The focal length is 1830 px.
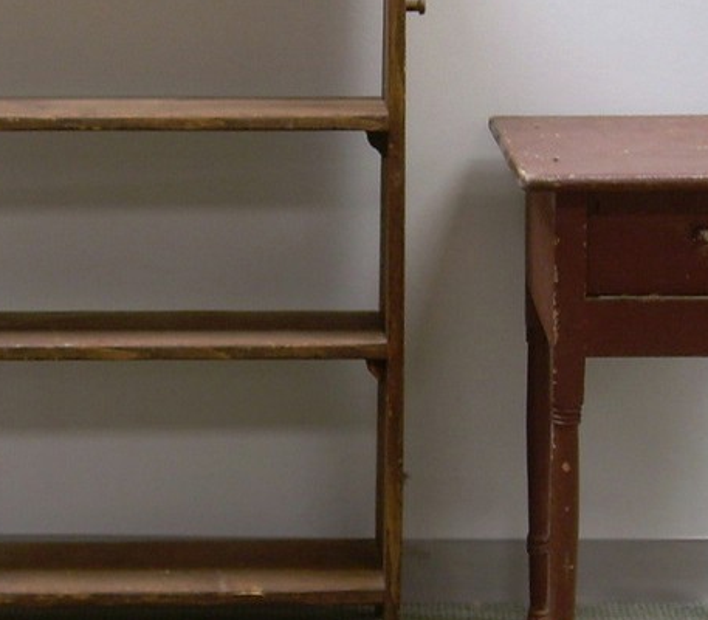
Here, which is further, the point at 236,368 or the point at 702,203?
the point at 236,368

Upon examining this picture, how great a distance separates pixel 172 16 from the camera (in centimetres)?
307

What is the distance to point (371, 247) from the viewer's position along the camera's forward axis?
10.3 ft

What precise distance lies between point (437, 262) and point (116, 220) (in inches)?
22.0

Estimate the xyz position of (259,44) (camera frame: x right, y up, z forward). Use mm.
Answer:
(-159, 447, 3076)

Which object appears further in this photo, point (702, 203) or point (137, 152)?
point (137, 152)

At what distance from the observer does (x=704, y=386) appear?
3211mm

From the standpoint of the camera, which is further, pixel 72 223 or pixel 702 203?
pixel 72 223

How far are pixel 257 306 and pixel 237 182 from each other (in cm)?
22

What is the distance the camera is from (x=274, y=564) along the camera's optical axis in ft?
9.97

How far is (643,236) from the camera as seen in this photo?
2508 millimetres

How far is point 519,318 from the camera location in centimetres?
319

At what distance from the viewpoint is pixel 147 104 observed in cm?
286

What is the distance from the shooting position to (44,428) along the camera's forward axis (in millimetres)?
3209

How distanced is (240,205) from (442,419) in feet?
1.70

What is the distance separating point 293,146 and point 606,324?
0.80m

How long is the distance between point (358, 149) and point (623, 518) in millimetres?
807

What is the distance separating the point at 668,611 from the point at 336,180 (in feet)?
3.10

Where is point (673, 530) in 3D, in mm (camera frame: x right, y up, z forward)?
(566, -391, 3260)

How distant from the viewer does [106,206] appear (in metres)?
3.13

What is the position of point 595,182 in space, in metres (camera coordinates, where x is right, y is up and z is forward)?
(0.32, 0.17, 2.45)
